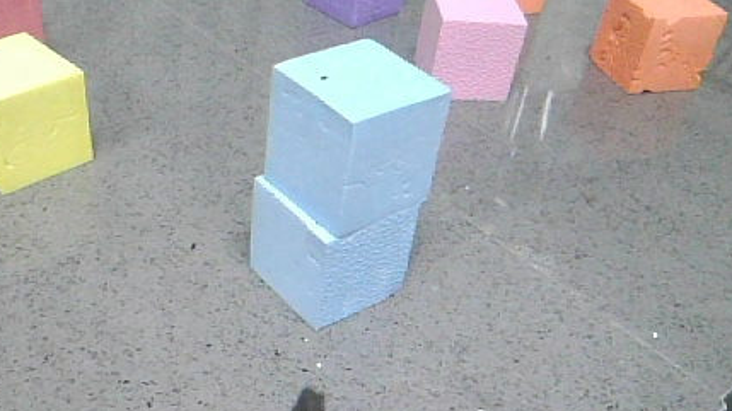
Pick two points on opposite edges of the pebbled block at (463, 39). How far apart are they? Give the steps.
Actual size ≈ 7.6 cm
Edges: (418, 32), (521, 49)
Size in pixels = √((521 - 418)² + (49 - 32)²) = 104 px
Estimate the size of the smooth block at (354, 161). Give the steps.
Actual size ≈ 9.2 cm
Edges: (348, 232), (365, 40)
Size in pixels = √((365 - 348)² + (232 - 40)²) = 193 px
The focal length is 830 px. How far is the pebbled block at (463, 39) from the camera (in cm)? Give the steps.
Distance from the camera = focal length · actual size / size in pixels = 830 · 7.6 / 104 = 60.7 cm
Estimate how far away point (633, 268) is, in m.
0.484
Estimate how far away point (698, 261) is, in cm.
49.4
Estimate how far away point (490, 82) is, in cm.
60.7
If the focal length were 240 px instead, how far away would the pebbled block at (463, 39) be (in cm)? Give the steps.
Distance from the camera = focal length · actual size / size in pixels = 240 · 7.6 / 104 = 17.5 cm
